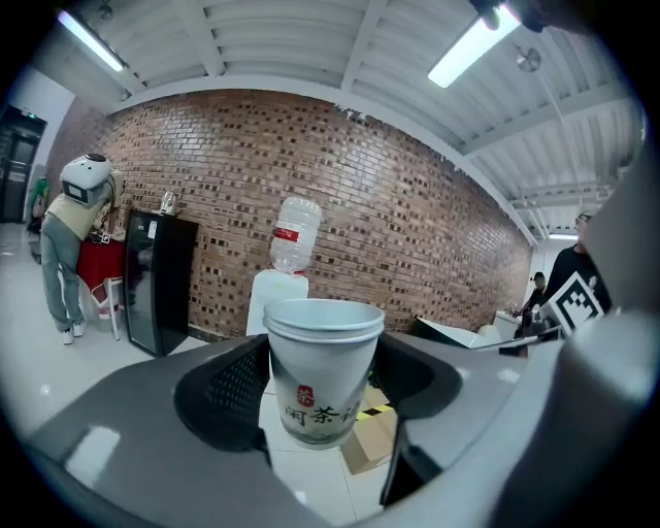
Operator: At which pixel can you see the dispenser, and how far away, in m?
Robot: (276, 294), 0.80 metres
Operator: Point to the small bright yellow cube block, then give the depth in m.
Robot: not in view
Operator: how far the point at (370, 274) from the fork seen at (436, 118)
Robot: can't see any fork
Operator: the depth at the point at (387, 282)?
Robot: 1.36 metres
